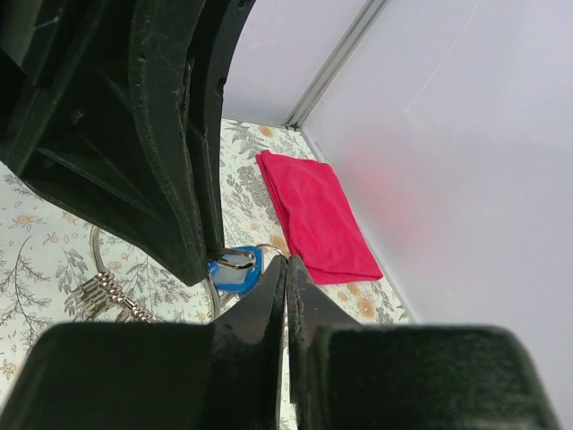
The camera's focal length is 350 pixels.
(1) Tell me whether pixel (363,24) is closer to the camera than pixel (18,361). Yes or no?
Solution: no
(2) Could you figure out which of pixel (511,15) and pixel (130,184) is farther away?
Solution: Pixel (511,15), by depth.
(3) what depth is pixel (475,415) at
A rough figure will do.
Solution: It's roughly 3 centimetres from the lens.
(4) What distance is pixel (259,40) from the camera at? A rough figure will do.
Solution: I'd estimate 74 centimetres.
